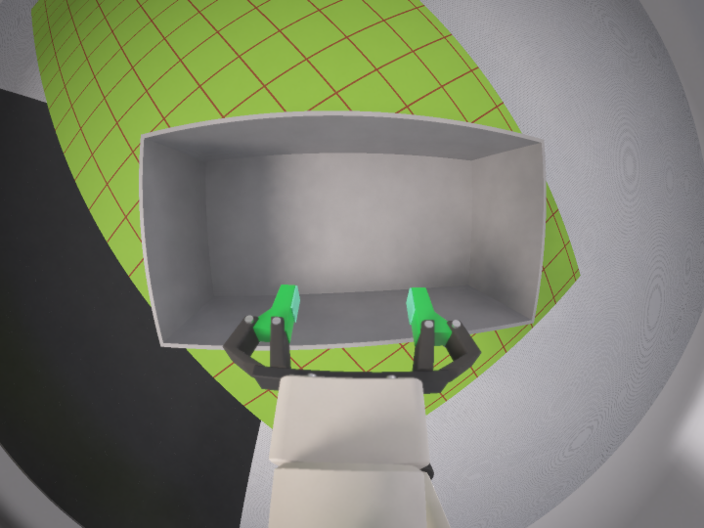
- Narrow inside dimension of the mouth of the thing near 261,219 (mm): 156
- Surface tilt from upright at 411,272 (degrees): 90
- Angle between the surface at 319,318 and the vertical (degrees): 0
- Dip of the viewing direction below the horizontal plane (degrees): 77
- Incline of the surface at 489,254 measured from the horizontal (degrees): 90
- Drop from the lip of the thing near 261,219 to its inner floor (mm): 124
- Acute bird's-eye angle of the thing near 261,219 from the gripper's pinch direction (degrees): 2
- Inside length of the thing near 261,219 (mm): 313
